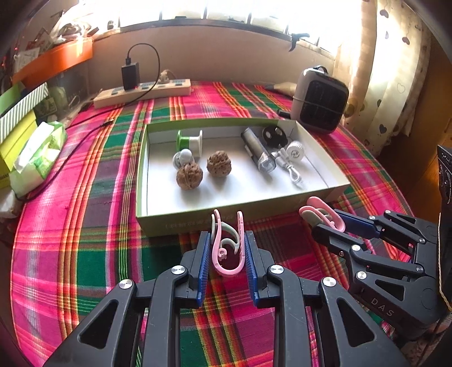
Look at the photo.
If a curtain were drawn across the photo starting from the right edge, would the pink clip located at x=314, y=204 be hidden before the centre is?
Answer:
yes
If the pink clip and the walnut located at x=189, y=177 were both pushed rightward across the camera's view, which of the walnut or the pink clip would be in the lead?
Answer:
the pink clip
If a point cloud filter discards everything nearer than a cutoff distance, which of the power strip or the walnut could survive while the other is cut?
Answer:
the power strip
A list sorted from nearest to farthest from the camera puts the power strip before the walnut. Is that order wrong or correct?
Answer:
wrong
